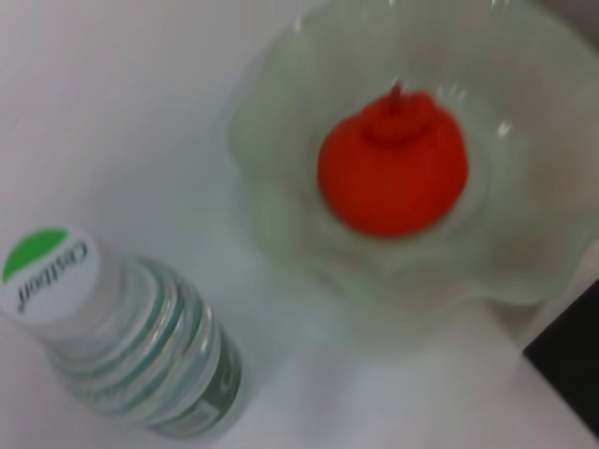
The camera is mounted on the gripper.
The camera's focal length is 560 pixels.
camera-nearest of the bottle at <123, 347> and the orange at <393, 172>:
bottle
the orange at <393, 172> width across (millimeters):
86
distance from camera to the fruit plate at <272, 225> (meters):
0.308
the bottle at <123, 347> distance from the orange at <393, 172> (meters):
0.175
